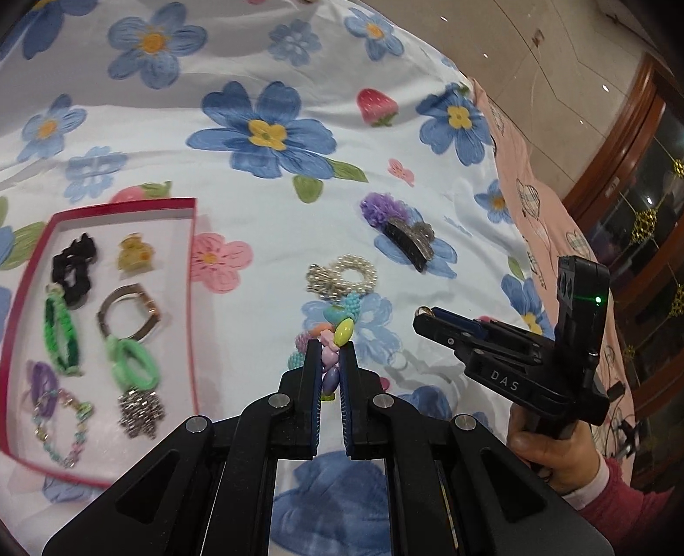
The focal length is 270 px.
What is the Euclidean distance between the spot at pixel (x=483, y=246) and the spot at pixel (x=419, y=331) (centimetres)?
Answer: 42cm or so.
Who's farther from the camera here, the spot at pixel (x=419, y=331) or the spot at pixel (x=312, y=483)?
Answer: It would be the spot at pixel (x=419, y=331).
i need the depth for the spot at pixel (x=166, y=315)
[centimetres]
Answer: Roughly 20cm from the viewpoint.
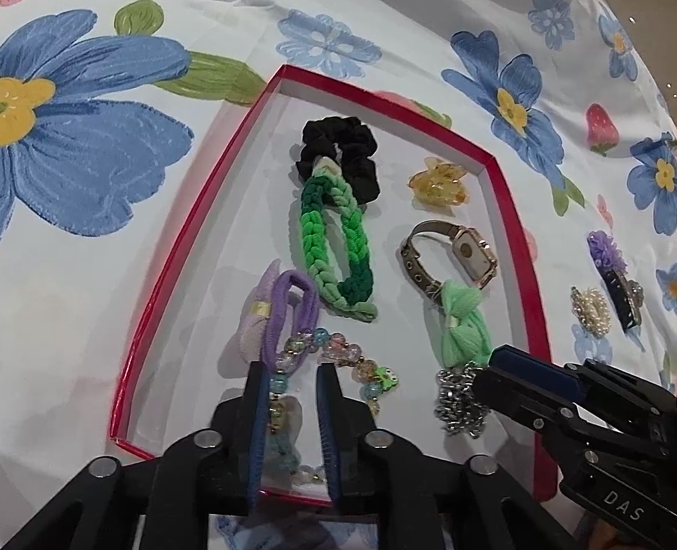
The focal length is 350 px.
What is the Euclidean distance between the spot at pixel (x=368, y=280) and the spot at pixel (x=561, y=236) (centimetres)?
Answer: 31cm or so.
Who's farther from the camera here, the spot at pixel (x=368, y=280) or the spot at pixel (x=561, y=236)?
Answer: It would be the spot at pixel (x=561, y=236).
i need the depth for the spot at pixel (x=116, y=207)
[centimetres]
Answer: Roughly 14cm from the viewpoint.
